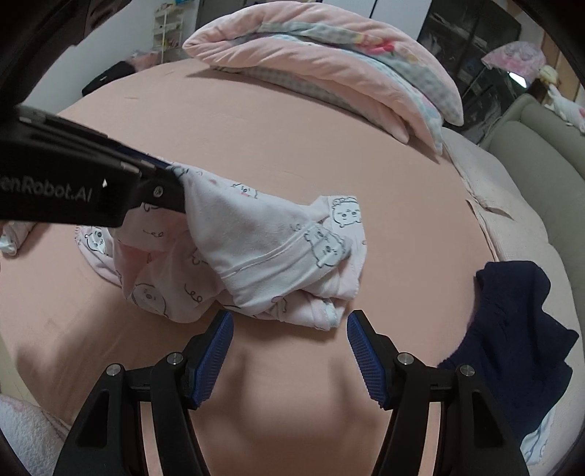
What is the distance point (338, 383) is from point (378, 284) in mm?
115

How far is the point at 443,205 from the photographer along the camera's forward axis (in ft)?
1.22

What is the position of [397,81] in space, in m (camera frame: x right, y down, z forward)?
(0.276, -0.452, 0.412)

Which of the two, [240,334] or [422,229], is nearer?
[240,334]

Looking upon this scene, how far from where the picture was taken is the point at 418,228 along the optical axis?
304mm

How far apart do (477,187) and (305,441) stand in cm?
70.9

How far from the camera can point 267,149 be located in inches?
13.30

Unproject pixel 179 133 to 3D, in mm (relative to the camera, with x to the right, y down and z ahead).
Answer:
(-205, -220, 330)

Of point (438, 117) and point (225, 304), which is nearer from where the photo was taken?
point (225, 304)

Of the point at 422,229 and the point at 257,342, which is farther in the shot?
the point at 422,229

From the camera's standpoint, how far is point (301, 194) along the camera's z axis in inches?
11.27

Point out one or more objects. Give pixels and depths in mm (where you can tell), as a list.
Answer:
- dark navy garment (519, 341)
- shorts (263, 249)
- folded pink quilt (329, 65): 430 mm
- sheet (293, 146): 359 mm

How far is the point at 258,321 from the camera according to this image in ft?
0.59

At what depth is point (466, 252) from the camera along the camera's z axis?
308 millimetres

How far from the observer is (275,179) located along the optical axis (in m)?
0.29

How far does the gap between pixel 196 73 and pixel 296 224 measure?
37.18 inches

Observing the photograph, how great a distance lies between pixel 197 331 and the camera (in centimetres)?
16.6

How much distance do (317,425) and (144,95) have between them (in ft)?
2.78
